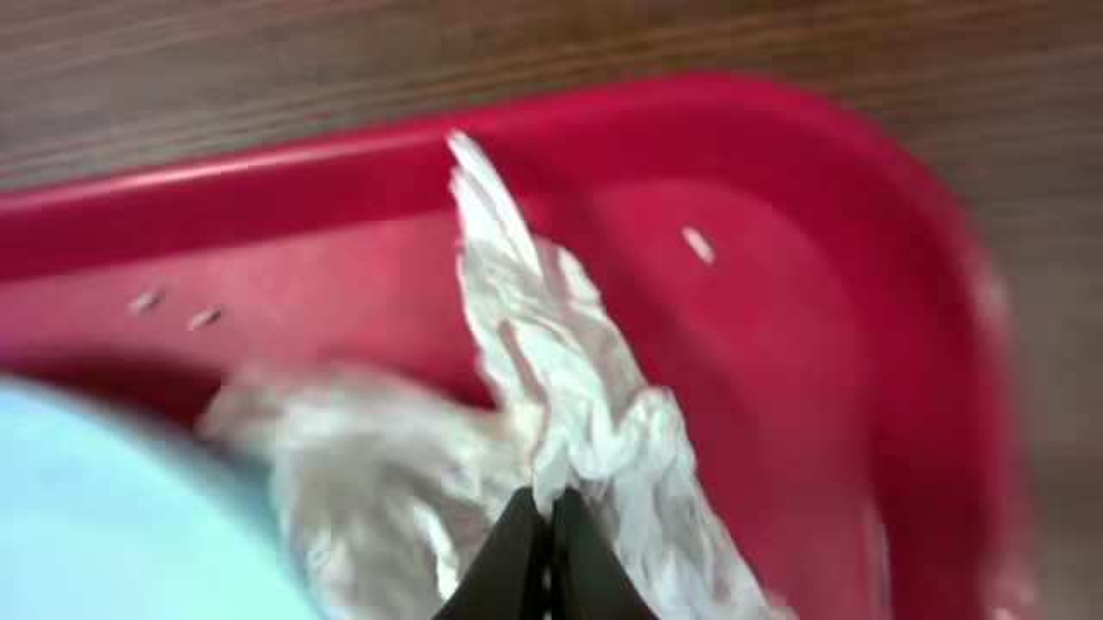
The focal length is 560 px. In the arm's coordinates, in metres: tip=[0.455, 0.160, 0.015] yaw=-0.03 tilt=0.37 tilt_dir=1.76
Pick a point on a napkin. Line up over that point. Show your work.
Napkin: at (552, 396)
Spot straight below the gripper: (551, 484)
Error right in the image: about 0.001 m
Error up in the image: about 0.021 m
Image right, in the arm's axes = (cos(yaw), sin(yaw)) = (cos(-0.03), sin(-0.03)) = (1.000, -0.030)
Image up, in the arm's axes = (-sin(yaw), cos(yaw)) = (0.030, 1.000)
Move = error right * image right + error up * image up = 0.001 * (1.000, -0.030) + 0.021 * (0.030, 1.000) = (0.002, 0.021) m
New position = tip + move = (0.455, 0.160) + (0.002, 0.021) = (0.457, 0.181) m
Distance to move = sqrt(0.002^2 + 0.021^2) = 0.021 m
Already lined up (within 0.02 m)? 0.021 >= 0.02, so no
